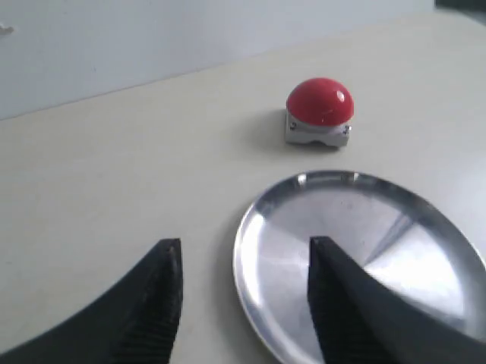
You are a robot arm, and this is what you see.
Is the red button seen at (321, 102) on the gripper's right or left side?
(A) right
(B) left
(A) right
